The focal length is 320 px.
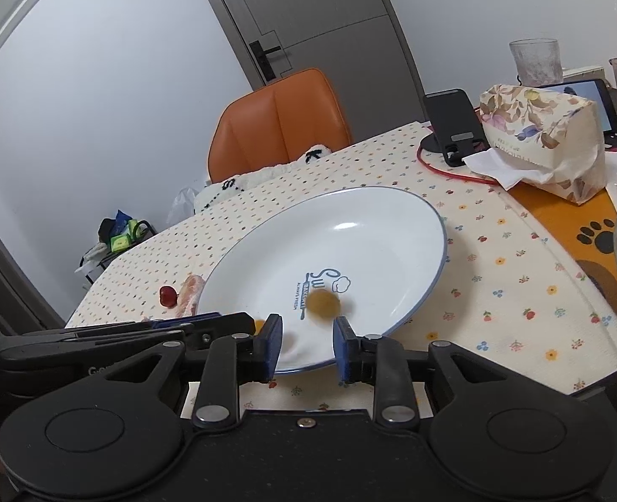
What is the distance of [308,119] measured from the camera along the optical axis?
763 mm

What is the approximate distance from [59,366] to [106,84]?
202.0cm

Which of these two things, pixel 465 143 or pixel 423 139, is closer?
pixel 465 143

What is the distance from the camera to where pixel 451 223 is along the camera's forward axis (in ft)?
0.866

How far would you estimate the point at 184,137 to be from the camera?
165.6 centimetres

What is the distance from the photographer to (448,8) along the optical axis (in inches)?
33.29

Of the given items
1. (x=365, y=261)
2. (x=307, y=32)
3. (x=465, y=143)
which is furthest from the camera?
(x=307, y=32)

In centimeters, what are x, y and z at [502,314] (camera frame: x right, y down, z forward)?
(12.3, 4.1, 17.1)

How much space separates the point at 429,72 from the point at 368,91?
363 mm

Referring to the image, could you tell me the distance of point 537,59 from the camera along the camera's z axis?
268 millimetres

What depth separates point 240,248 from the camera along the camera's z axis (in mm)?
312

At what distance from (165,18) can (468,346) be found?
1.939 metres

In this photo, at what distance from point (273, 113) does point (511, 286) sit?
81.1 cm

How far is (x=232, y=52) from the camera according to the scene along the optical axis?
142.2 centimetres

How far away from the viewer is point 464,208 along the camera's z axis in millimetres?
270

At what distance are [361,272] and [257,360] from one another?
174 mm

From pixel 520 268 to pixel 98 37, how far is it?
7.101ft

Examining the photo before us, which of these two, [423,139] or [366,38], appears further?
[366,38]

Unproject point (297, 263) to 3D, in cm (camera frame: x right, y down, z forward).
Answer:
(-1.1, 1.2, 30.3)

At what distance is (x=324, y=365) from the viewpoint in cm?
15.8

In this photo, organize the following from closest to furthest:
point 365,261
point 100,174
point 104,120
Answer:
point 365,261 → point 104,120 → point 100,174

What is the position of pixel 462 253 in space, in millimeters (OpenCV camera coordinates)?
(122, 2, 230)

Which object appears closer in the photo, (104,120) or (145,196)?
(104,120)
